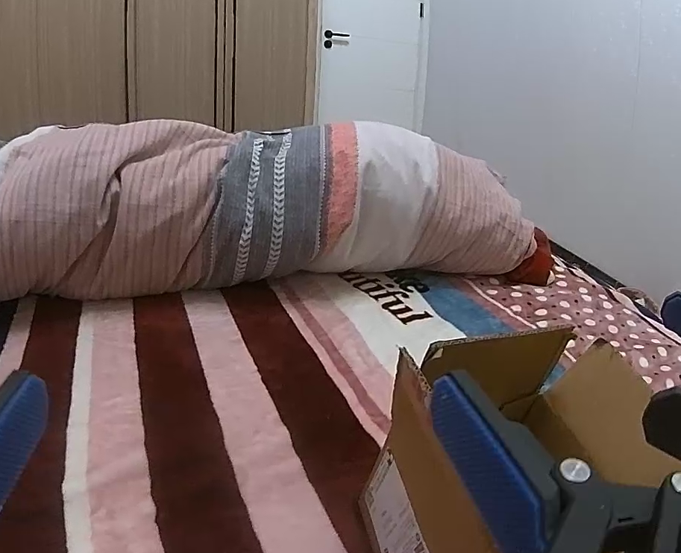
how far away is the point at column 71, row 494 from the point at column 90, row 461
(1) 4.2 cm
(2) 2.5 cm
1
Quick one: how much further out is the point at column 132, row 208 than the point at column 74, row 411?
(1) 14.0 cm
(2) 6.6 cm
(3) 3.1 cm
1
Which object has the greater depth, the point at column 90, row 461 or the point at column 631, row 305?
(1) the point at column 631, row 305
(2) the point at column 90, row 461
1
I'd like the distance from the camera to the point at column 71, row 494.
(1) 57.0 cm
(2) 31.0 cm
2
